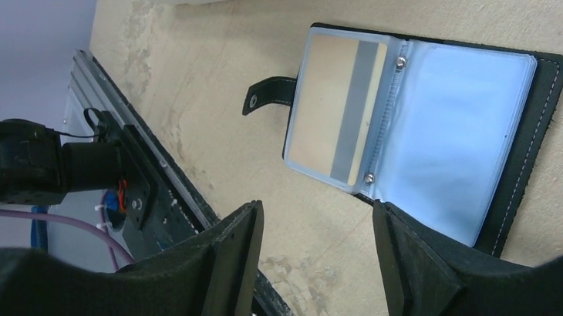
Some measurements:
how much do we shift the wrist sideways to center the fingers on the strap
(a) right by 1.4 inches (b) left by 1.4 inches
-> (b)
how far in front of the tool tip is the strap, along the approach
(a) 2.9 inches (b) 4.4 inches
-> (b)
